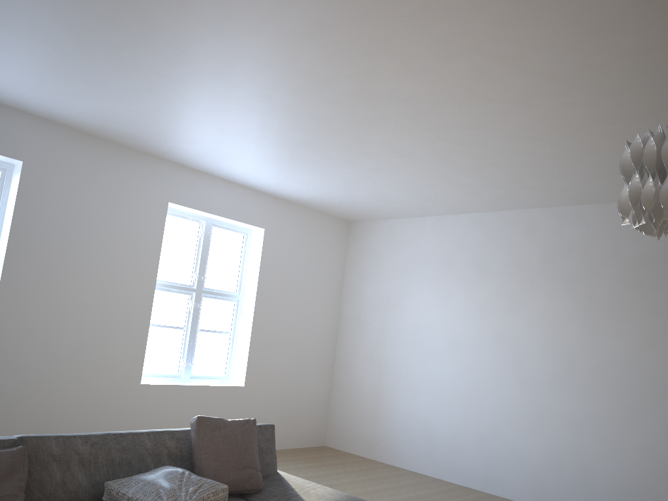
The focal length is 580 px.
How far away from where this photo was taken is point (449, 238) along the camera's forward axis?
250 inches

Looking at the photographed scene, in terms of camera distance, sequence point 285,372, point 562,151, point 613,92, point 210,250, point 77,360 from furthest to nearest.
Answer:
point 285,372 > point 210,250 > point 77,360 > point 562,151 > point 613,92

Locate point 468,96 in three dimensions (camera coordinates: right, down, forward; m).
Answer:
(0.79, -0.96, 3.40)

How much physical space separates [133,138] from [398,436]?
13.4ft

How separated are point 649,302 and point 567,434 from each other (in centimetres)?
136

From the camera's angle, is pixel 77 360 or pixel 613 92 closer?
pixel 613 92

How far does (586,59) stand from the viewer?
2.85 metres

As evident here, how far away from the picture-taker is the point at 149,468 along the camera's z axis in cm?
281

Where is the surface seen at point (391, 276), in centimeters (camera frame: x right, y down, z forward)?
(68, 20, 680)

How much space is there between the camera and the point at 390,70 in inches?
126

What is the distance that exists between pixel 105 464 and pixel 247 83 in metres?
2.29

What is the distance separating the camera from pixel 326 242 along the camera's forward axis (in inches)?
279

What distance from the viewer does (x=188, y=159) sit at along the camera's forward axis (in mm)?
5387

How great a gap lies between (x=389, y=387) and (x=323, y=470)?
126cm

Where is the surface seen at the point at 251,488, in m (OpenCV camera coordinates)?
(-0.43, 1.20, 3.04)

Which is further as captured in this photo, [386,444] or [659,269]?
[386,444]

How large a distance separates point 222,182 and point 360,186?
145cm

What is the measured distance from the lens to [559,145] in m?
4.02

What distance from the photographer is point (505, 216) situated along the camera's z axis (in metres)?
5.94

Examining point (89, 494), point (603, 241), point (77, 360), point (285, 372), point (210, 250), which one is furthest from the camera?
point (285, 372)

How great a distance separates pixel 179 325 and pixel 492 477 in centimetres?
341

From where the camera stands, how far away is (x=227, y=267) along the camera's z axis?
6.31m

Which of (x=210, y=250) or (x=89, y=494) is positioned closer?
(x=89, y=494)
